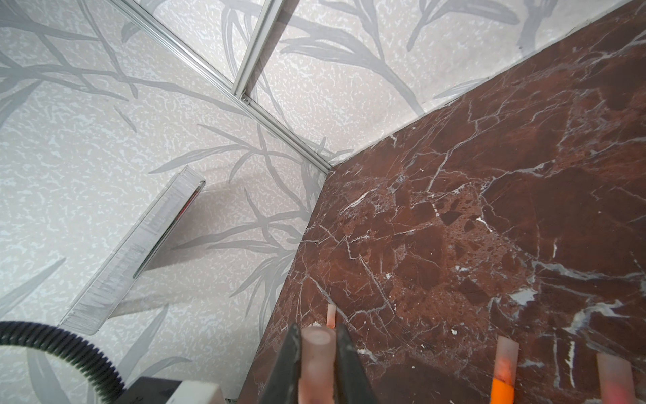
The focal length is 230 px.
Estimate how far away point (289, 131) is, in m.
0.808
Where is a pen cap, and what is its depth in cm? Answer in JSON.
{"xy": [315, 346], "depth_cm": 7.7}
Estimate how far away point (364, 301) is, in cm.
39.0
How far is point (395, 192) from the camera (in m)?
0.469
